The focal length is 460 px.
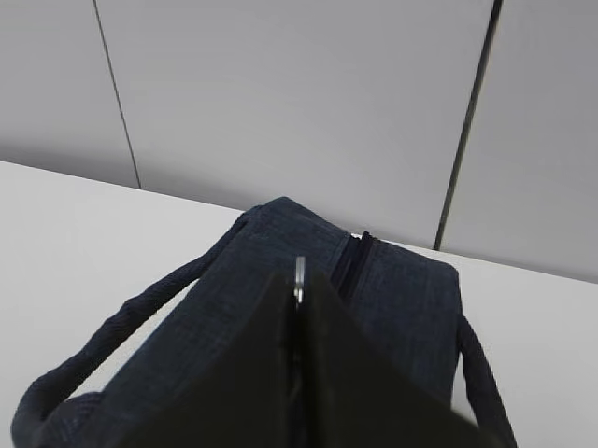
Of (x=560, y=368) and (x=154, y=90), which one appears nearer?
(x=560, y=368)

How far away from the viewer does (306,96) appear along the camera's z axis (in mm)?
483

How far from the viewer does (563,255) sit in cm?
47.7

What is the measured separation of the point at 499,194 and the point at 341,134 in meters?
0.17

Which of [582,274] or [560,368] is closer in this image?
[560,368]

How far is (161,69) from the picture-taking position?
1.735 feet

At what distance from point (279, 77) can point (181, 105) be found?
13.8 centimetres

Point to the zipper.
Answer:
[352,260]

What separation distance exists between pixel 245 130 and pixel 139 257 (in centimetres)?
18.5

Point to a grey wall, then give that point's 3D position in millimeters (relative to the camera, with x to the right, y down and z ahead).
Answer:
(299, 92), at (-2, -120, 482)

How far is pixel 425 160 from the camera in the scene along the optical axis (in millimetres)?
473

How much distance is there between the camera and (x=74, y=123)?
0.63 metres

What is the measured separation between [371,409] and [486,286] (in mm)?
423

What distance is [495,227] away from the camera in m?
0.49

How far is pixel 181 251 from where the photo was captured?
50.9cm

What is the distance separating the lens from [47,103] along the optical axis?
625 millimetres

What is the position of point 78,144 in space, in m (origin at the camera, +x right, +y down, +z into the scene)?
(-0.314, -0.089, 0.652)

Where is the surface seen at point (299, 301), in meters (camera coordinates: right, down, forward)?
(0.000, 0.022, 0.105)

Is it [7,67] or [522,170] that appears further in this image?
[7,67]
